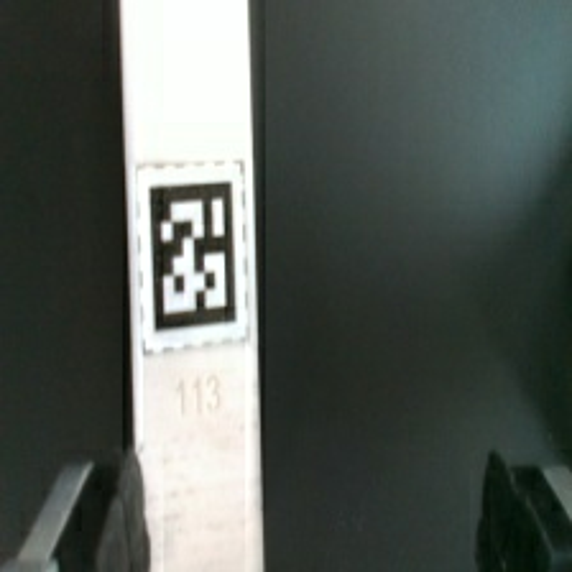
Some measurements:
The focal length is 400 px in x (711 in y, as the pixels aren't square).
What's the distance to the spot at (131,121) from the camera position? A rough figure will do. Tell me briefly. Answer: The depth of the spot at (131,121) is 10 cm.
How far does the spot at (489,82) lie from the point of view of this shot? A rough figure will do. Answer in a sentence. Answer: The z-distance from the camera to the spot at (489,82) is 14 cm.
Find the distance between the spot at (430,399) and the camera. A rough figure will do. Answer in a sentence. Answer: In camera coordinates, the spot at (430,399) has a depth of 14 cm.
Distance of the spot at (443,172) from the lens? A rough figure will do. Answer in a sentence. Answer: The spot at (443,172) lies at roughly 14 cm from the camera.
What's the distance to the spot at (335,494) from the camera position? A rough figure will do. Tell me briefly. Answer: The depth of the spot at (335,494) is 14 cm.
The spot at (320,471) — depth? A rough figure will do. Answer in a sentence. Answer: The camera is separated from the spot at (320,471) by 14 cm.
If I drew a straight line from the spot at (131,121) to the spot at (517,407), how long would it be? A rough figure will do. Answer in a sentence. Answer: A straight line from the spot at (131,121) to the spot at (517,407) would be 13 cm long.
What is the distance between the camera and the spot at (517,407)? A rough figure will do. Answer in a sentence. Answer: The spot at (517,407) lies at roughly 14 cm from the camera.
